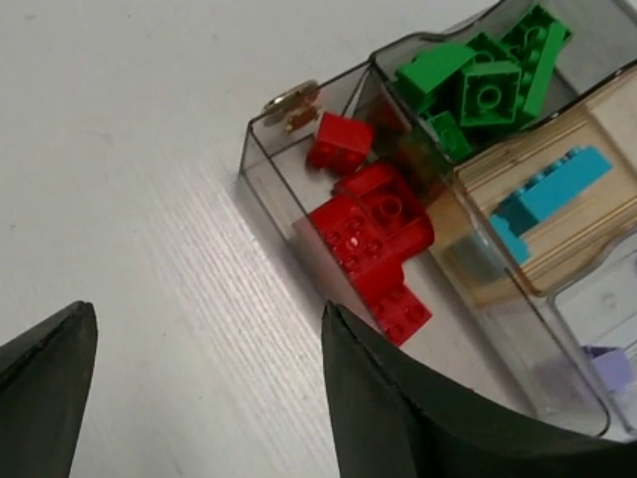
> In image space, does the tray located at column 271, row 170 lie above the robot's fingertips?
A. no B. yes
B
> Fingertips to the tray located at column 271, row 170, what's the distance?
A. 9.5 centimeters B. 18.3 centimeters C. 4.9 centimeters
B
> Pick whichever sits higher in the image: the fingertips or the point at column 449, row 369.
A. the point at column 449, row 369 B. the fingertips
B
